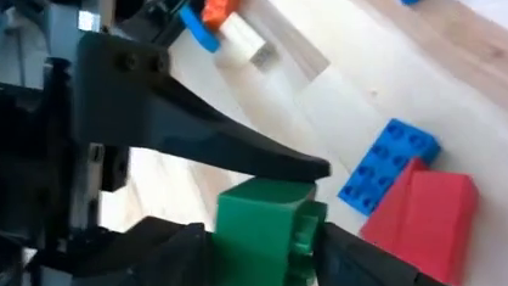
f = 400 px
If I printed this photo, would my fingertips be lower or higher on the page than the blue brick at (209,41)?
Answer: lower
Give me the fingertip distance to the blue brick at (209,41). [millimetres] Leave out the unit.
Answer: 353
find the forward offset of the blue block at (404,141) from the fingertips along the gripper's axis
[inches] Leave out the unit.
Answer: 5.7
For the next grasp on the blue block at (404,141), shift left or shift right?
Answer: right
